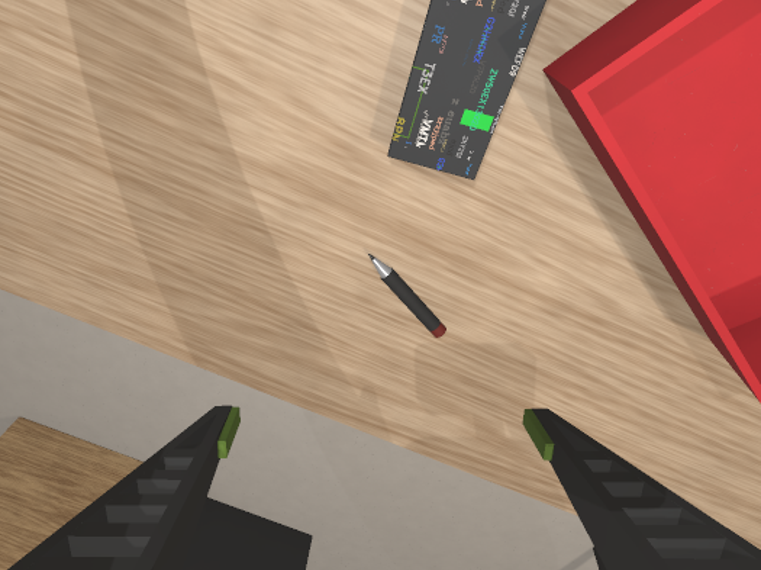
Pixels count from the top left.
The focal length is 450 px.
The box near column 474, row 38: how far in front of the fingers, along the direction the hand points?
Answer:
Approx. 19.8 cm
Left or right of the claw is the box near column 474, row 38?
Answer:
Right
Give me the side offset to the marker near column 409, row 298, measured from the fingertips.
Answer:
4.3 cm to the right
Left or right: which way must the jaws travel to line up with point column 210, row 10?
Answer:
Left
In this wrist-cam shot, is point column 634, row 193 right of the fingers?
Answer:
Yes
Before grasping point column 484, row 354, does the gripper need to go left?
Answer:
No
